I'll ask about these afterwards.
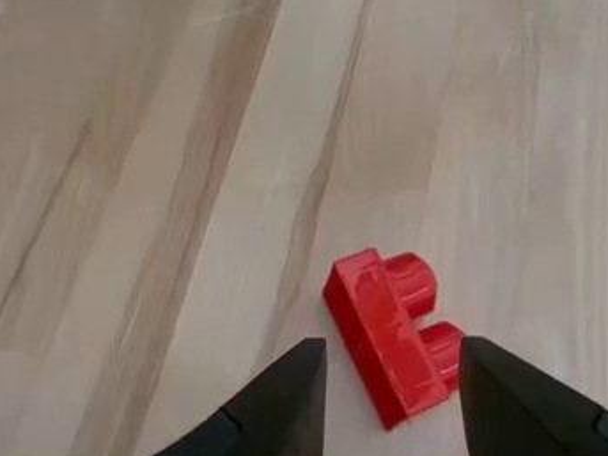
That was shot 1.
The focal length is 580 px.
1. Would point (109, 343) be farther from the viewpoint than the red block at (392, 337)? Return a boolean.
True
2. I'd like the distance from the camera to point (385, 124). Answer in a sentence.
The photo places point (385, 124) at a depth of 0.281 m.
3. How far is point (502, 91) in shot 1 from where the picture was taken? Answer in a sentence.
The estimated depth of point (502, 91) in shot 1 from the camera is 0.289 m.
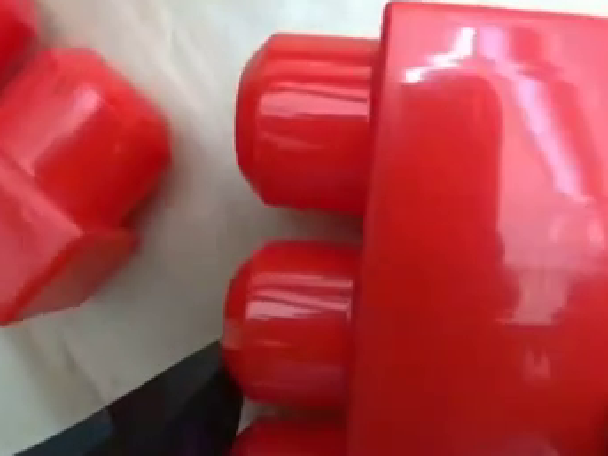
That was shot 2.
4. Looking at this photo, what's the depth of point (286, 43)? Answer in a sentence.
Looking through the camera, point (286, 43) is about 0.086 m away.
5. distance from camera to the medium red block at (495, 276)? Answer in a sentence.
Relative to the camera, the medium red block at (495, 276) sits at a depth of 0.074 m.
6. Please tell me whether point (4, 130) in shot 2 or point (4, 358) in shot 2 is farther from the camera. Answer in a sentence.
Of point (4, 130) in shot 2 and point (4, 358) in shot 2, the more distant from the viewpoint is point (4, 358) in shot 2.
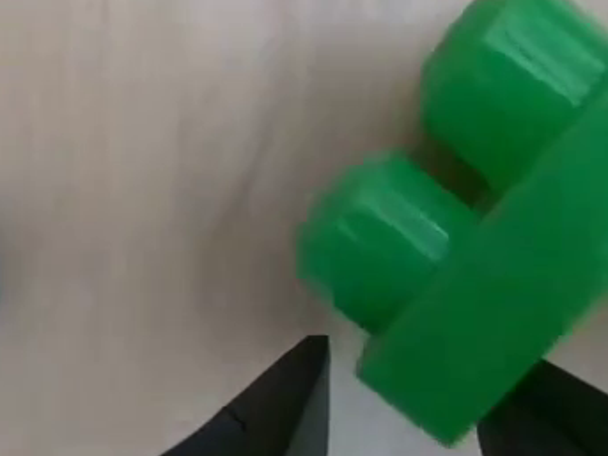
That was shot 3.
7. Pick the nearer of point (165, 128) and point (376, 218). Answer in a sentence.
In the depth comparison of point (165, 128) and point (376, 218), the closer one is point (376, 218).
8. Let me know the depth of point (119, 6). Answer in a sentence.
Point (119, 6) appears at a camera distance of 0.111 m.
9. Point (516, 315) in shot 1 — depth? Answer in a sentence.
Point (516, 315) in shot 1 lies at roughly 0.238 m from the camera.
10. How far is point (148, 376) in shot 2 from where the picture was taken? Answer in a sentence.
Measured from the camera, point (148, 376) in shot 2 is 0.121 m away.
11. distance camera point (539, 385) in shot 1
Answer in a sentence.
Measured from the camera, point (539, 385) in shot 1 is 0.079 m away.
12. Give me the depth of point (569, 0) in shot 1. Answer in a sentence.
The camera is separated from point (569, 0) in shot 1 by 0.315 m.
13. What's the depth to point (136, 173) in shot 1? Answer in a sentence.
Along the camera's viewing axis, point (136, 173) in shot 1 is 0.272 m out.
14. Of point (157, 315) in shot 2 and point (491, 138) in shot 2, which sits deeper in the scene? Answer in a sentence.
Of point (157, 315) in shot 2 and point (491, 138) in shot 2, the camera is farther from point (157, 315) in shot 2.
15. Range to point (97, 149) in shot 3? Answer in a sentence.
Seen from the camera, point (97, 149) in shot 3 lies at a depth of 0.116 m.
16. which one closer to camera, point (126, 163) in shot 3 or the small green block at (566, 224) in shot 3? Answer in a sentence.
Of point (126, 163) in shot 3 and the small green block at (566, 224) in shot 3, the lower depth value goes to the small green block at (566, 224) in shot 3.
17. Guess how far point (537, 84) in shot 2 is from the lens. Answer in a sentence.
The camera depth at point (537, 84) in shot 2 is 0.070 m.
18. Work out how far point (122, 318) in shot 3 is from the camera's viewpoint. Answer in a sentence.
In camera coordinates, point (122, 318) in shot 3 has a depth of 0.121 m.
